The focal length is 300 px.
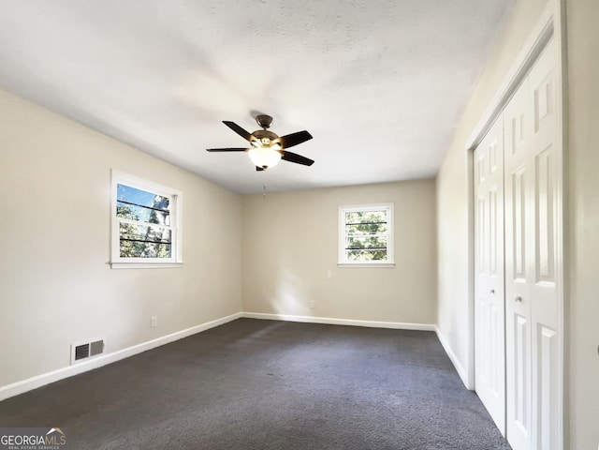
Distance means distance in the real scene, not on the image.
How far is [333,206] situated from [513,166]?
391cm

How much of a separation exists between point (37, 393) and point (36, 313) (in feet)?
2.15

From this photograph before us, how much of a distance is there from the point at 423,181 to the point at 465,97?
2.72 metres

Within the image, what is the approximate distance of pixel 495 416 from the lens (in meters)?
2.08

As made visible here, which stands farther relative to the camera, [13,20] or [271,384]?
[271,384]

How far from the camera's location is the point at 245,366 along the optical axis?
3273 millimetres

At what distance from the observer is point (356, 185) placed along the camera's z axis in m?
5.47

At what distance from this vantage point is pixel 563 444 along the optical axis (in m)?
1.07

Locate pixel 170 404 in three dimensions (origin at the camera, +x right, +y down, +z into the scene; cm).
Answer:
(-102, 142, 239)

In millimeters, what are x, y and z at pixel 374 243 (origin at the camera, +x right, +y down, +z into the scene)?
(1342, 325, 5391)

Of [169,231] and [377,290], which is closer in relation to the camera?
[169,231]

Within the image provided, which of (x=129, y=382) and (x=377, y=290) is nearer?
(x=129, y=382)

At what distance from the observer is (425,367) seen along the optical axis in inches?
127

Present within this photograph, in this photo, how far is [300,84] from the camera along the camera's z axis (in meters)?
2.34

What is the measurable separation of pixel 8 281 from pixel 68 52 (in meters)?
1.89

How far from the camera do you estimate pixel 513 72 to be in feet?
5.21

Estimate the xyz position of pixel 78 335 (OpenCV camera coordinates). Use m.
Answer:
(-2.19, 1.09, 2.99)

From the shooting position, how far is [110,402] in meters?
2.41

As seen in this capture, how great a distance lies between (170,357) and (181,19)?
132 inches

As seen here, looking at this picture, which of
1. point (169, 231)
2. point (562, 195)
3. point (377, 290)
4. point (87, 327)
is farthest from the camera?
point (377, 290)

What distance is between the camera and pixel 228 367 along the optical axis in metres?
3.21

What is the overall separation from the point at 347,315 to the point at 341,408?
10.1 feet

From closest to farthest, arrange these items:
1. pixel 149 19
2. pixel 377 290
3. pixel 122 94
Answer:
pixel 149 19 < pixel 122 94 < pixel 377 290
